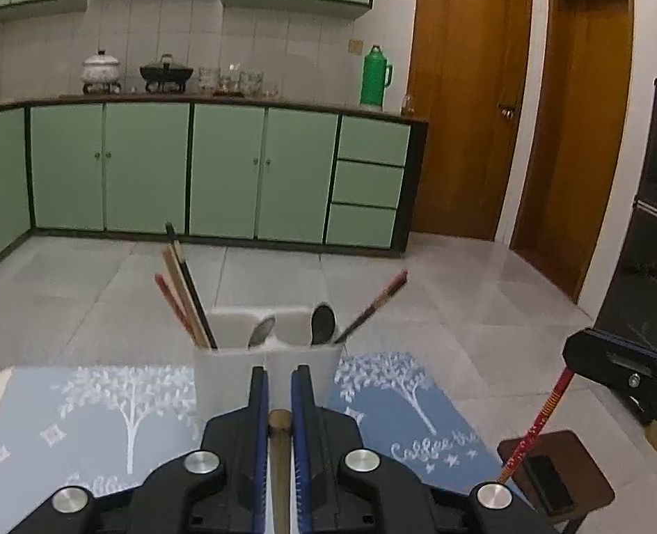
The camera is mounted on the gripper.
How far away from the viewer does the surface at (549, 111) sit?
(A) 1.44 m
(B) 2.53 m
(B)

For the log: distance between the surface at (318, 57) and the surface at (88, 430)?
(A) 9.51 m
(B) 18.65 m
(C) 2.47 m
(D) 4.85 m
(C)

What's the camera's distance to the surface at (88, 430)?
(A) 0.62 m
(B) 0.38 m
(B)

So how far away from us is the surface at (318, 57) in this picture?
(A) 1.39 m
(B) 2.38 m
(B)

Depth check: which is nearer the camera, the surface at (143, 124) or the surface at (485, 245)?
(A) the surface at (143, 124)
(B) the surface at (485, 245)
(A)

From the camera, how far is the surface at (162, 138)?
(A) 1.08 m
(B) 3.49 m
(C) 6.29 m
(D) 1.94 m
(D)

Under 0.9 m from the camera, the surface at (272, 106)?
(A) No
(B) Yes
(A)

